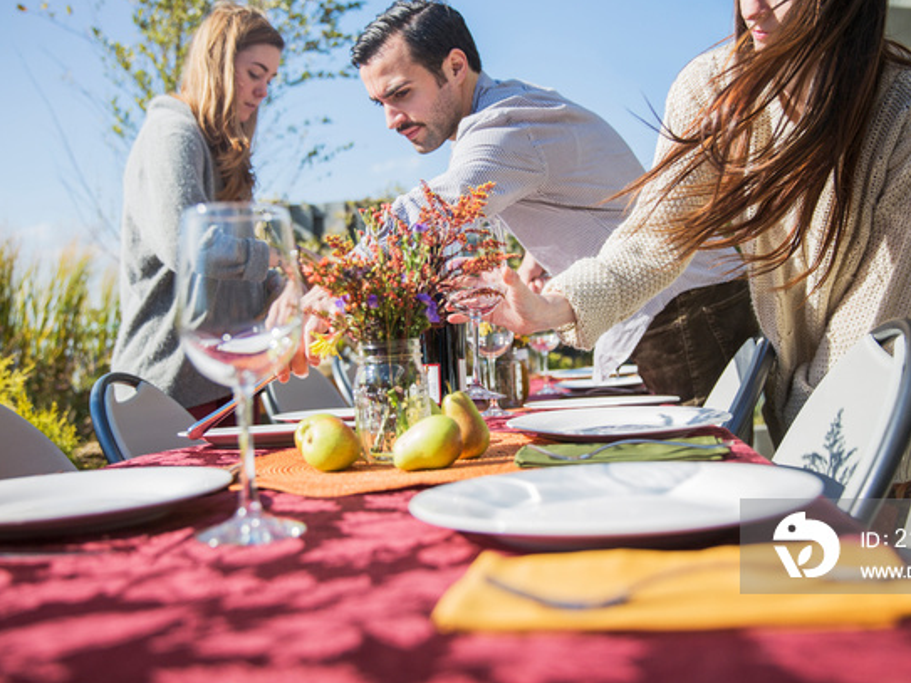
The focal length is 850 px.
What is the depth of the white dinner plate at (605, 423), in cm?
142.8
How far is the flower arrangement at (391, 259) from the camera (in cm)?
137.4
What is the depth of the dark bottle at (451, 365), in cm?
164.4
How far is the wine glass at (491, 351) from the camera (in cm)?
209.6
